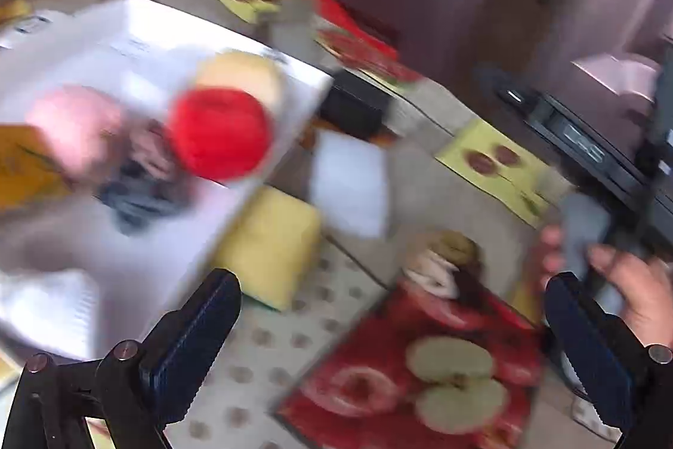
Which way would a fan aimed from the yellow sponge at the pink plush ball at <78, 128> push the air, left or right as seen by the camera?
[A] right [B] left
B
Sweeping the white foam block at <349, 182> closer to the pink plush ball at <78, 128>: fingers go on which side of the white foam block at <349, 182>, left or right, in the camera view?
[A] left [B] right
B
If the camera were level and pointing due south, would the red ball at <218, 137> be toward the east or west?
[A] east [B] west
A
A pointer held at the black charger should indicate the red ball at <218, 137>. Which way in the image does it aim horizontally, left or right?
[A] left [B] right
A
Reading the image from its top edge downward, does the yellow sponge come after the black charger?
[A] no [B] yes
B
